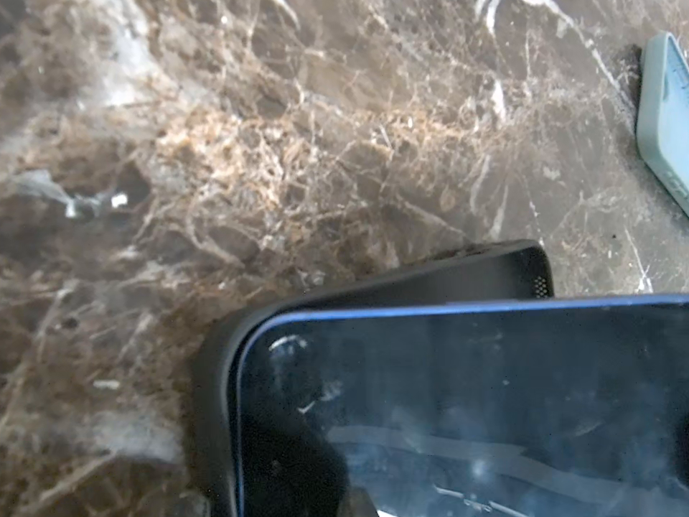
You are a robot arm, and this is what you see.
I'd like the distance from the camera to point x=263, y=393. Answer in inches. Roughly 3.7 inches from the viewpoint.
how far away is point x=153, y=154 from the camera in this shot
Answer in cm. Maybe 9.3 centimetres.
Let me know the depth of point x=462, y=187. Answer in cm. 17.4 centimetres, roughly.
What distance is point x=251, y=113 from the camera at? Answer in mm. Depth: 111 millimetres.
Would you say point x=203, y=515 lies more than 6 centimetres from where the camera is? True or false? True
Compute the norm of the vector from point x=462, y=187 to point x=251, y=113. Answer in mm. Around 88 millimetres.
